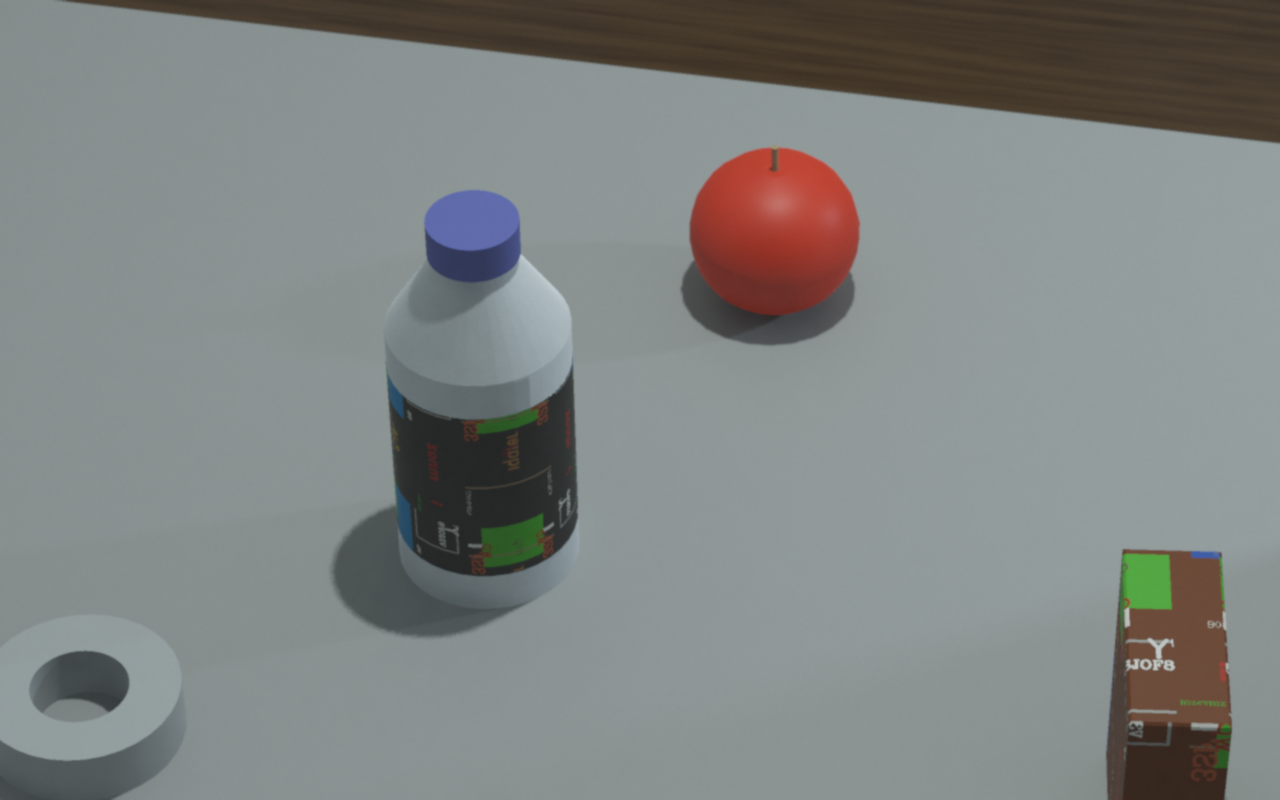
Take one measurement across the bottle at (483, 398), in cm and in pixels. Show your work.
Actual size ≈ 5.9 cm
Edges: (389, 403), (573, 395)
Apparent size = √((573 - 389)² + (403 - 395)²) = 184 px
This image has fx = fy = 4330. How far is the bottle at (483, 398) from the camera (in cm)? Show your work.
Distance from the camera = focal length × actual size / apparent size = 4330 × 5.9 / 184 = 138.8 cm
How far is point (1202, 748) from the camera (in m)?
1.266
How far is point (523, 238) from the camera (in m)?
1.574
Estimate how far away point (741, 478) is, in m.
1.476
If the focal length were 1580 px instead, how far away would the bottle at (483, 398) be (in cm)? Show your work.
Distance from the camera = focal length × actual size / apparent size = 1580 × 5.9 / 184 = 50.7 cm
